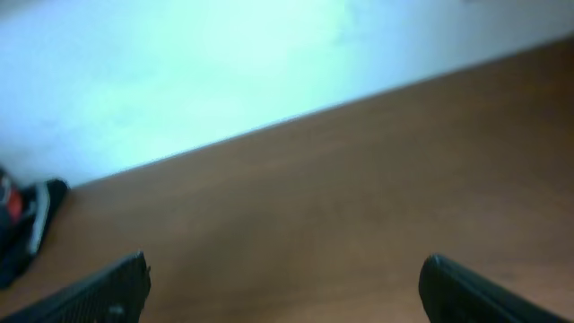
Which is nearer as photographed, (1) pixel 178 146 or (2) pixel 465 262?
(2) pixel 465 262

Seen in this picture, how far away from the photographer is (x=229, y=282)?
40.4cm

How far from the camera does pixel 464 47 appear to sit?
22.47 inches

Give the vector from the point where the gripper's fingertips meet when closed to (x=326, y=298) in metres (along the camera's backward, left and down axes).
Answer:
(-0.251, -0.051, 0.130)

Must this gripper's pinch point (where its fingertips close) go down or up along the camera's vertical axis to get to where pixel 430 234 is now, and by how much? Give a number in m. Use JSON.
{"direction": "down", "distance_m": 0.058}

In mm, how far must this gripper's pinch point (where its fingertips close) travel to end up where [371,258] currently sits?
304

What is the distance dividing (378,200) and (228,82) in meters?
0.38

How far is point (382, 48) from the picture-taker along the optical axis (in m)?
0.57

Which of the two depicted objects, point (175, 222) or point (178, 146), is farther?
point (178, 146)

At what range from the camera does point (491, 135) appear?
44.2 cm

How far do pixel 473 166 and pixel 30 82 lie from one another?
81.3 centimetres

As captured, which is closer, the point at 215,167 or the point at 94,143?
the point at 215,167

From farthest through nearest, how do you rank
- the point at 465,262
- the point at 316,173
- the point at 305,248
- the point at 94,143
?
the point at 94,143
the point at 316,173
the point at 305,248
the point at 465,262

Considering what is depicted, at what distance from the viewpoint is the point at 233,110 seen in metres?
0.64

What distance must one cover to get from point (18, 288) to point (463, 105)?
2.866 ft

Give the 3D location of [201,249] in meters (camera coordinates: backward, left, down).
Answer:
(-0.461, 0.132, 0.142)

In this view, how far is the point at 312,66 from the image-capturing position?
584mm

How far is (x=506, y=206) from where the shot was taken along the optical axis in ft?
1.17

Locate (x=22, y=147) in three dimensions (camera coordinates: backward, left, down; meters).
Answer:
(-0.678, 0.616, -0.030)

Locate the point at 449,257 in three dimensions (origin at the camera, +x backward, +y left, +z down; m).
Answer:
(-0.335, -0.192, 0.112)

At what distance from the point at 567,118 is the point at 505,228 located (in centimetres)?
22.3

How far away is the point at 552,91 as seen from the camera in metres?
0.47

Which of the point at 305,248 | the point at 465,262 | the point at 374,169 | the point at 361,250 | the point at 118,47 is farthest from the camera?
the point at 118,47

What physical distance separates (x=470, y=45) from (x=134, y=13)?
63.2 centimetres

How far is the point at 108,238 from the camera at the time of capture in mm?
554

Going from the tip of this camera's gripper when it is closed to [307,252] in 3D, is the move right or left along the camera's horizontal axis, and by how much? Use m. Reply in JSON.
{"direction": "right", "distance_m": 0.031}

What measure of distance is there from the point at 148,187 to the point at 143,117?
6.04 inches
